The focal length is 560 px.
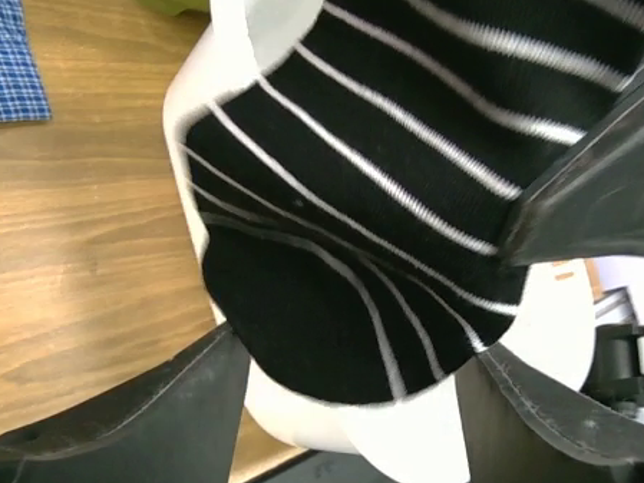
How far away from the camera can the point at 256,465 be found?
1.283ft

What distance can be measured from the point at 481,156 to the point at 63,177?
0.337 m

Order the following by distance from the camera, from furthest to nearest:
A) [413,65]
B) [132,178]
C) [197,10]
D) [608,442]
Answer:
[197,10]
[132,178]
[413,65]
[608,442]

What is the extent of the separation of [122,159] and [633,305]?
0.752 meters

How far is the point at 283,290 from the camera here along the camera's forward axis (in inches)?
4.92

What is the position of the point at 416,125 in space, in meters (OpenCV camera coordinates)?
(0.016, -0.019, 0.094)

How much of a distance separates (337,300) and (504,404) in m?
0.043

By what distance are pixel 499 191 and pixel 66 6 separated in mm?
402

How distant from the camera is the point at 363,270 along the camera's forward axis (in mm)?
115

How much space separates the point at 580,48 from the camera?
0.078 metres

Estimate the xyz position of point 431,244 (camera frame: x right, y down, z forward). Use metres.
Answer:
(0.019, 0.001, 0.098)

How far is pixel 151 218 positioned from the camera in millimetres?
397

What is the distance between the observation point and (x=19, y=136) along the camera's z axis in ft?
1.183

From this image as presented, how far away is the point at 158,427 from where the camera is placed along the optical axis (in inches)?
3.48

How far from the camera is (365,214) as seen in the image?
0.331ft

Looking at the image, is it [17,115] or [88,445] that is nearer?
[88,445]

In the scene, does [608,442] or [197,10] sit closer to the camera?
[608,442]

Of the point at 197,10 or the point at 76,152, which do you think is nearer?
the point at 76,152

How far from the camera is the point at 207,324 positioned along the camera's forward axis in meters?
0.399

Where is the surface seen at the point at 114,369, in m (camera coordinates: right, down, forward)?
(-0.127, 0.079, 0.353)

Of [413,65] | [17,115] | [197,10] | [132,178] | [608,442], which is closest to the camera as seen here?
[608,442]

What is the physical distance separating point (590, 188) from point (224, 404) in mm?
87

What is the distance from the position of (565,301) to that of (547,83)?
40.8cm
